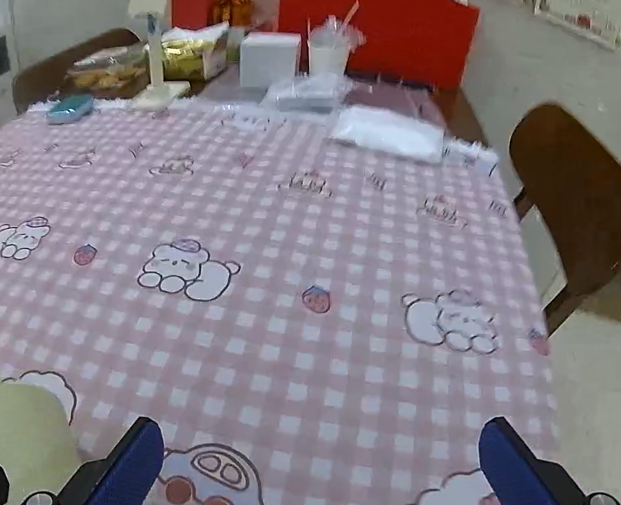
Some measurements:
How far away does the red bag at (x=379, y=14) sit from the point where this was shot (centimeters)?
Answer:
about 69.8 centimetres
How far away does point (x=359, y=26) sit from the point where this was shot (centimeters)?
Answer:
about 72.4 centimetres
How far away does the wooden chair at (x=578, y=207) sit from the point where this was shot (centimeters)?
Answer:
about 47.0 centimetres
How far away does point (x=583, y=455) sit from the point where this was shot (centimeters)?
Answer:
about 90.2 centimetres
How far away does point (x=54, y=354) sit from the point where this was shot (centimeters)?
Answer:
about 24.2 centimetres
How far away does point (x=307, y=130) sit from the point where this was shot (centimeters)?
Answer:
about 52.5 centimetres
How far back from the lens is point (x=134, y=307) (centimeters)?
Answer:
about 28.1 centimetres
For point (x=589, y=473) and point (x=26, y=101), how much farther from the camera is the first (centimeters)?
Answer:
about 25.9 centimetres
